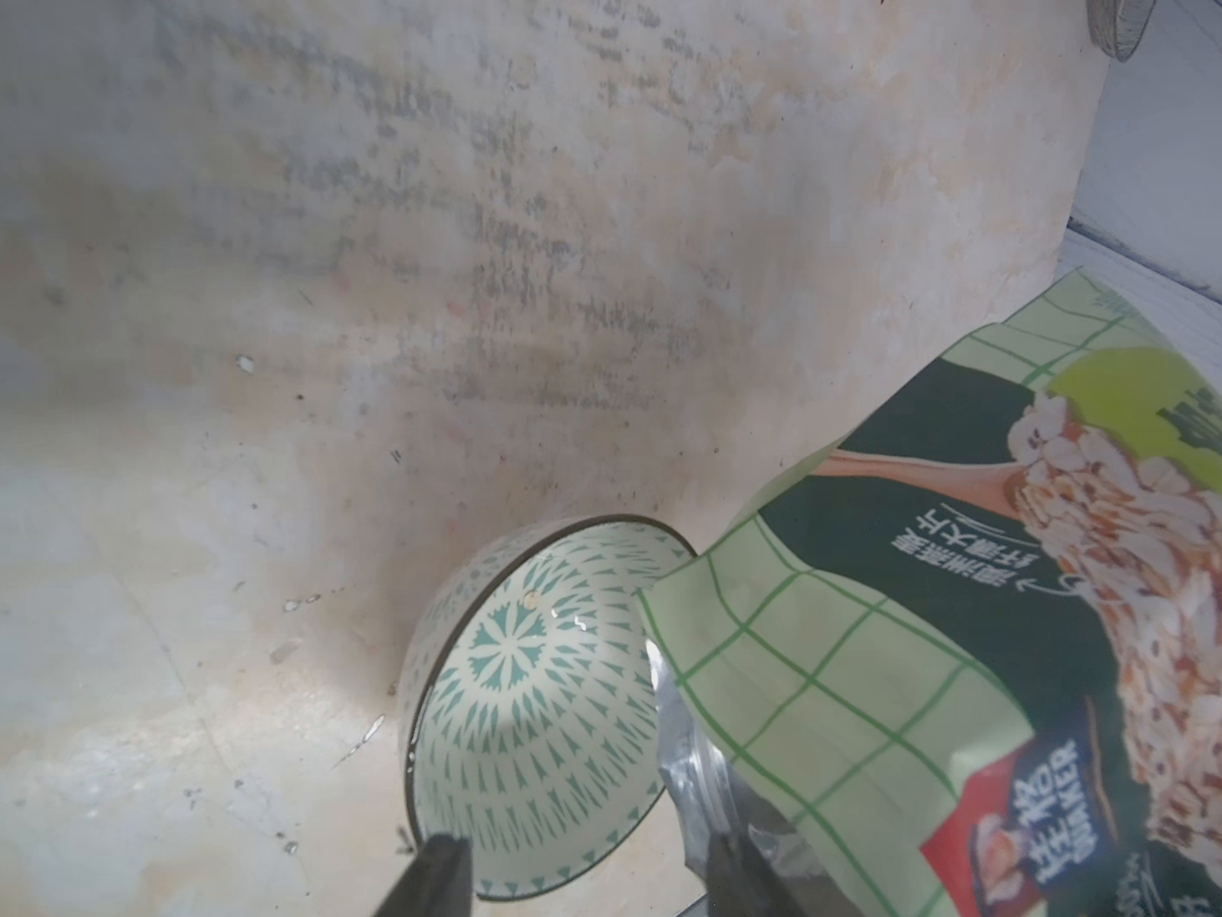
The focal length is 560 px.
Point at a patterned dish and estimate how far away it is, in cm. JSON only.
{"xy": [522, 691], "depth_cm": 21.8}
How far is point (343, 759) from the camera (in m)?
0.190
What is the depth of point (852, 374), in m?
0.339
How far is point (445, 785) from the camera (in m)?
0.177
